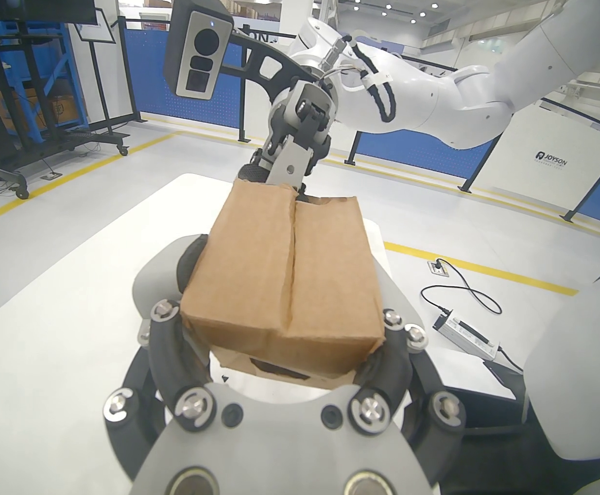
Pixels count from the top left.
[request] Please report the distance between the lens and the surface at (464, 458). In centimeters, please.
[reply] 51 centimetres
[request] The surface at (114, 79): more than 100 centimetres from the lens or not? Yes or no?
[reply] yes
[request] What's the z-distance of the carton at pixel (286, 278) from the camera, in centimeters?
[reply] 9 centimetres
[request] Which of the surface at (390, 37) and the surface at (234, 299) is at the front, depth-wise?
[reply] the surface at (234, 299)
[request] i need the depth for the surface at (510, 29)
In centimeters, please.
[reply] 408 centimetres
[request] Is the distance from the camera to the surface at (501, 40) greater than the distance to the surface at (308, 90)? Yes or no?
[reply] yes
